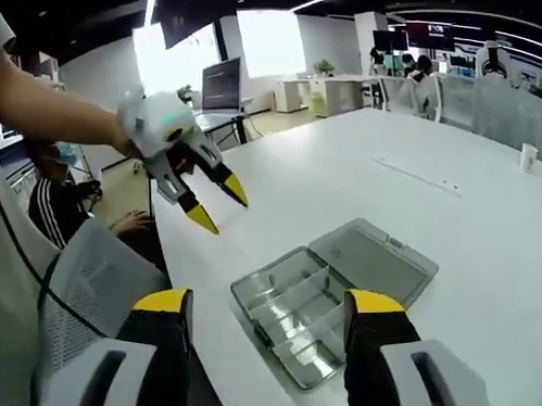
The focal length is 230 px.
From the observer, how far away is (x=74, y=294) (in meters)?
0.172

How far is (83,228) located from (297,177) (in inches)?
19.01

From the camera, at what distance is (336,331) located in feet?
0.785

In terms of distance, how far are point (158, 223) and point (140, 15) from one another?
13.629 feet

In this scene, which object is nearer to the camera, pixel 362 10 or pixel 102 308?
pixel 102 308

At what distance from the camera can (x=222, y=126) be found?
82.3 centimetres

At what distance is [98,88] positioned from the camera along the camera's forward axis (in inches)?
110.18

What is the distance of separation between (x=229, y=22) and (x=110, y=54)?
2.373 meters

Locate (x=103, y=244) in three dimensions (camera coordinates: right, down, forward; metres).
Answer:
(-0.241, 0.065, 0.266)

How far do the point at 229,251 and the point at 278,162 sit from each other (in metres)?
0.370

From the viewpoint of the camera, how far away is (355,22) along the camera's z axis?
165.53 inches

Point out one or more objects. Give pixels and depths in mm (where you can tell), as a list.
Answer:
- box (291, 317): 266 mm
- person (58, 204)
- paper cup (528, 156)

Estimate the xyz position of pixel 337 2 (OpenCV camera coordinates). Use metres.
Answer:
(1.628, -4.583, 3.625)

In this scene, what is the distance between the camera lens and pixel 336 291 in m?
0.276

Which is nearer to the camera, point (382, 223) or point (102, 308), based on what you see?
point (102, 308)

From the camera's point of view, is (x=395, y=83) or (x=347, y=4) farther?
(x=347, y=4)

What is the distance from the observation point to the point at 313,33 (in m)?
4.271

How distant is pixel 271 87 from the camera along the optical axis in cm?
451.8
